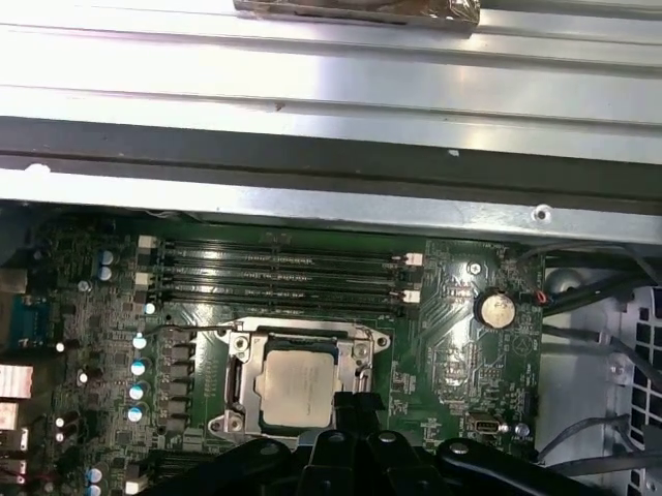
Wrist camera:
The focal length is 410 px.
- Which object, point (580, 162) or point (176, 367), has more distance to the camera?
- For point (580, 162) versus point (176, 367), the deeper object is point (176, 367).
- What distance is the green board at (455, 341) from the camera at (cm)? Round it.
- The distance from the camera to the green board at (455, 341) is 25 centimetres.
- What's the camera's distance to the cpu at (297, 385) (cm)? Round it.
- The range from the camera to the cpu at (297, 385) is 24 centimetres.
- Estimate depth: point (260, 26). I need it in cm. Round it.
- The distance between the camera and point (260, 26) comes out to 27 centimetres.
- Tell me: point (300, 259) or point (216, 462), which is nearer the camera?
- Measured from the camera, the closer of point (300, 259) and point (216, 462) is point (216, 462).
